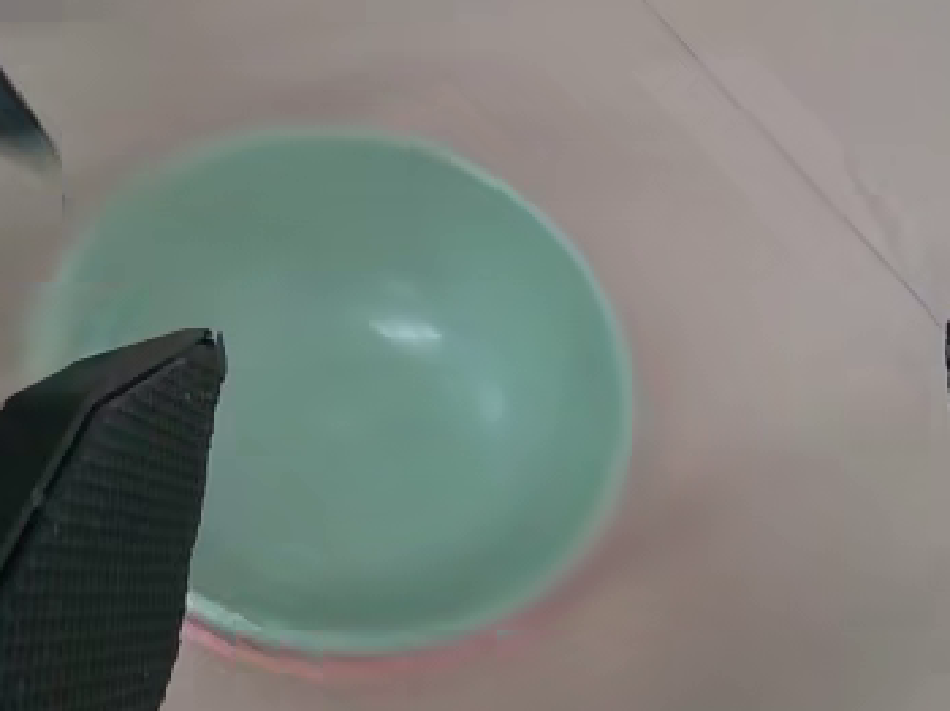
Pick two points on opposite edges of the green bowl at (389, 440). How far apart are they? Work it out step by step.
Physical size ≈ 14.6 cm
Edges: (205, 154), (504, 617)
Size in the image = √((504 - 205)² + (617 - 154)²) = 551 px
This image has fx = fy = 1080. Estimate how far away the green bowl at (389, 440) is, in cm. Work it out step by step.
Distance = focal length · physical size / size in the image = 1080 · 14.6 / 551 = 28.6 cm
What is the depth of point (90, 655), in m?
0.071
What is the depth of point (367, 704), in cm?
25.0
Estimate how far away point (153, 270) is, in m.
0.290
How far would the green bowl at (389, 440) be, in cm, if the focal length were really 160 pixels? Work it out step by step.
Distance = focal length · physical size / size in the image = 160 · 14.6 / 551 = 4.2 cm
